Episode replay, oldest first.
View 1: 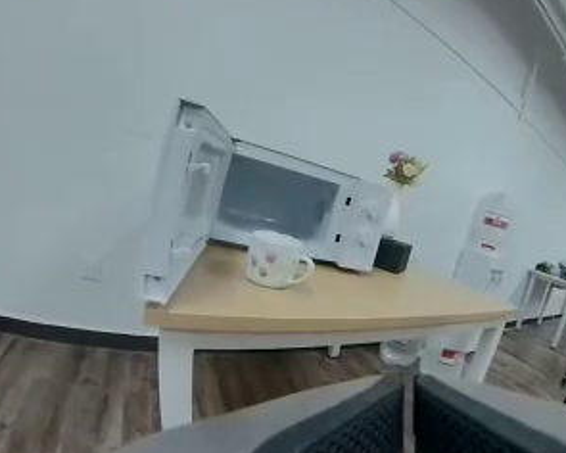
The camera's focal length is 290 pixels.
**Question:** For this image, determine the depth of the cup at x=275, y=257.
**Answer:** 55 centimeters

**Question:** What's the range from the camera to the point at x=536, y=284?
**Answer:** 247 centimeters

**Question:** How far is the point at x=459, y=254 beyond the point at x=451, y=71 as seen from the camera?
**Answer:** 37 centimeters

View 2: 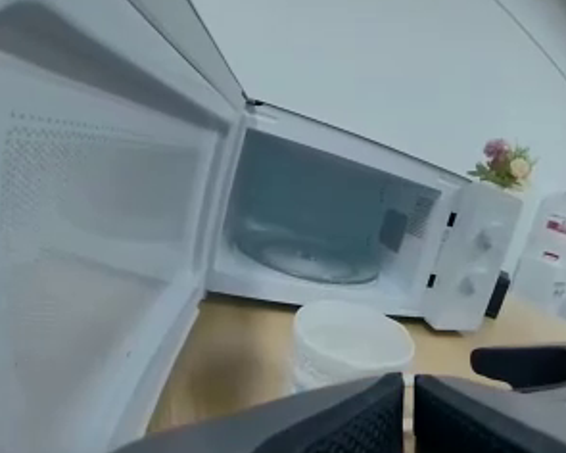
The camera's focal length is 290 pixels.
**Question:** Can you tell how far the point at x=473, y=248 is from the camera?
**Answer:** 36 centimeters

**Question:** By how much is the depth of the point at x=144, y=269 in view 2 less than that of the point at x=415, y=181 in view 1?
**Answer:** 71 centimeters

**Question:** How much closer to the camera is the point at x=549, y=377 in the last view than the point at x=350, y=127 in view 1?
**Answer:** 140 centimeters

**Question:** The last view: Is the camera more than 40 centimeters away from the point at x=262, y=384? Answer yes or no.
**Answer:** no

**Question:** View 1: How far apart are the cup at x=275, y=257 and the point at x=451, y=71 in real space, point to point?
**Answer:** 195 centimeters

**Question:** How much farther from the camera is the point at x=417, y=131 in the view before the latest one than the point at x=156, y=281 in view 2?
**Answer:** 143 centimeters

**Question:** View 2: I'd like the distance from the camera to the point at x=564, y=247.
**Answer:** 126 centimeters

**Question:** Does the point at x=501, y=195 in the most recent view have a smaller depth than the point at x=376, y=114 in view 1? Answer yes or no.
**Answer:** yes

